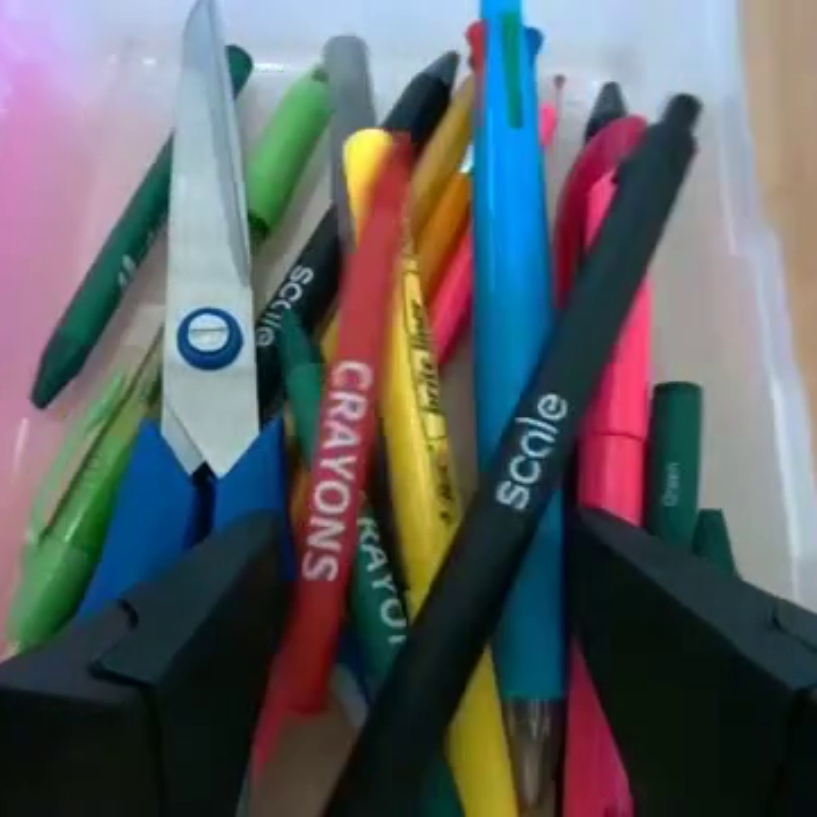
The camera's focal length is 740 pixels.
* **in-hand camera vertical offset from the gripper's centerline to the black pen near (398, 740):** down by 0.013m
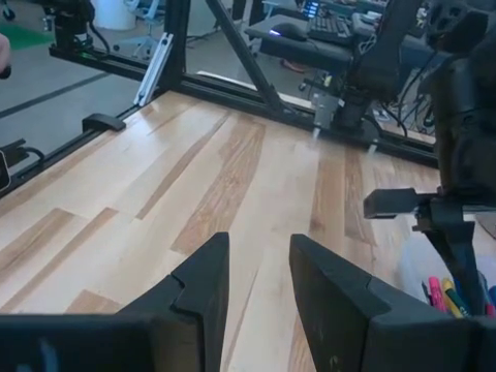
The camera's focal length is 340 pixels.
* **in-hand camera vertical offset from the gripper's centerline to the pink pen near (436, 288):** down by 0.152m
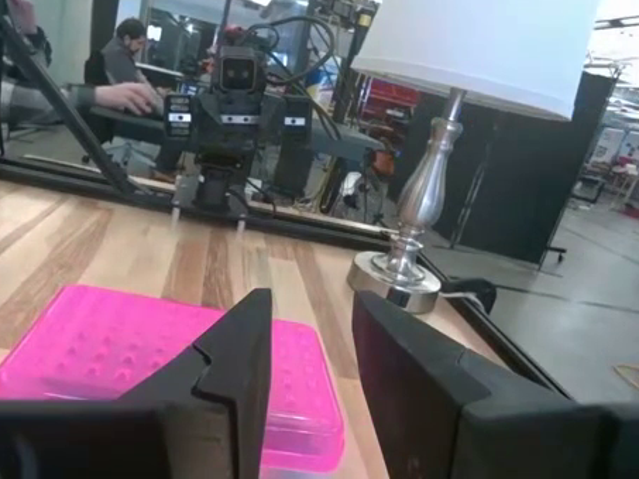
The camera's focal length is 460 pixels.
* **in-hand camera vertical offset from the gripper's centerline to the box near (105, 336):** down by 0.119m
